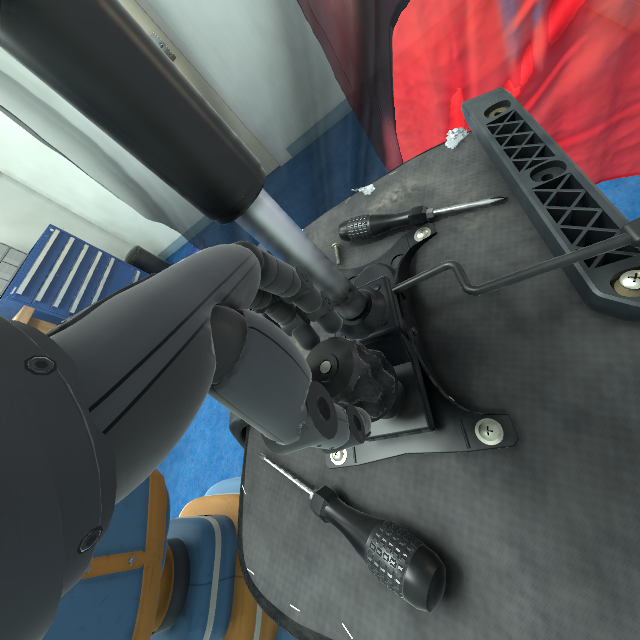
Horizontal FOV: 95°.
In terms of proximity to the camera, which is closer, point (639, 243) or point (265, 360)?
point (265, 360)

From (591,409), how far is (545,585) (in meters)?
0.104

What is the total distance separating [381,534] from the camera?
196 mm

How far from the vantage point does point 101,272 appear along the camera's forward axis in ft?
7.557

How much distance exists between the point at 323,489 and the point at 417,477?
3.13 inches

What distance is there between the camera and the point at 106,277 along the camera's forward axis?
228.8 cm

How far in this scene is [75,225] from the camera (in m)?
2.721

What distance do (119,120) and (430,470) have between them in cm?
27.3

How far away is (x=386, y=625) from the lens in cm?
19.7

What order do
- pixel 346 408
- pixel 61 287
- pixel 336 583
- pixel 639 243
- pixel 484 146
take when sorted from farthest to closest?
pixel 61 287 > pixel 484 146 > pixel 336 583 > pixel 639 243 > pixel 346 408

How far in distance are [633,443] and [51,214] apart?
367.7 centimetres

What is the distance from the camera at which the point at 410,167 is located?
1.207 ft

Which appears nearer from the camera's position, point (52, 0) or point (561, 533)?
point (52, 0)

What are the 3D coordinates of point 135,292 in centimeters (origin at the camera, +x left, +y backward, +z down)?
(4.8, -7.5, -0.7)

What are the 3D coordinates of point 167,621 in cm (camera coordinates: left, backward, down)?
(24.7, -46.9, 48.8)

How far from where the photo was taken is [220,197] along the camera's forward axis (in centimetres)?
14.3

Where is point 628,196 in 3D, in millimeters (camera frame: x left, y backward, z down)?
(-946, -890, -379)

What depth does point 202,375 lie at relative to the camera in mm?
72

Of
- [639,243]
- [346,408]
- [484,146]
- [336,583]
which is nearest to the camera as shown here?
[346,408]

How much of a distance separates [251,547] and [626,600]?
0.272m

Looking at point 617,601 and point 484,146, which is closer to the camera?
point 617,601

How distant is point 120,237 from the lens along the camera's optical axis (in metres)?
3.030

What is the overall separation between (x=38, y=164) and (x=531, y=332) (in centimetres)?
349.5
